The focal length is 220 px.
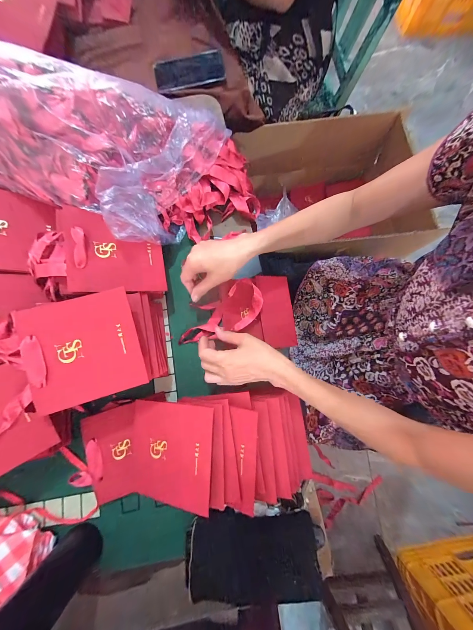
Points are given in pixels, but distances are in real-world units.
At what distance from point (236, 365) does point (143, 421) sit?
7.43 inches

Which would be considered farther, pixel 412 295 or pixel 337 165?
pixel 337 165

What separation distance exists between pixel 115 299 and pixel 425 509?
1316 mm

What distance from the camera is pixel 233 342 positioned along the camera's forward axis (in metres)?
0.347

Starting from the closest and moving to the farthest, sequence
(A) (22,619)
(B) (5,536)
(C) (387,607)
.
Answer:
(A) (22,619)
(B) (5,536)
(C) (387,607)

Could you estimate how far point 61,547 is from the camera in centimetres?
32.5

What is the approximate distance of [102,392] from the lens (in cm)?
28.8

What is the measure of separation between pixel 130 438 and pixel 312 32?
1042mm

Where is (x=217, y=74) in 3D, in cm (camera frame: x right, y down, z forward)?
(-4.2, -53.7, 48.0)

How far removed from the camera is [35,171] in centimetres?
32.5

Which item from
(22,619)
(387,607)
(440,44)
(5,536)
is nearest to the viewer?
(22,619)

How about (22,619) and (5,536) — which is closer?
(22,619)

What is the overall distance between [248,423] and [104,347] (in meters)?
0.236

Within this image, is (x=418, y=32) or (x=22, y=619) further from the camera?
(x=418, y=32)

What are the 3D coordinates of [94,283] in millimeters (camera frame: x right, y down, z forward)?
(-213, -47, 323)

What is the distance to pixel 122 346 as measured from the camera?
0.990 ft

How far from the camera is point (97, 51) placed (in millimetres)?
491

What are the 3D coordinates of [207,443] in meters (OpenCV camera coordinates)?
(-0.042, 0.187, 0.314)

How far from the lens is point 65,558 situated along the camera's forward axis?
1.041 ft

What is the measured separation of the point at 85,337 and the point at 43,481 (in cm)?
29.1

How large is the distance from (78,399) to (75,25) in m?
0.814

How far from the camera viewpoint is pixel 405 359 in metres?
0.328

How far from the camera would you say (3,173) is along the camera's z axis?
33.9 cm
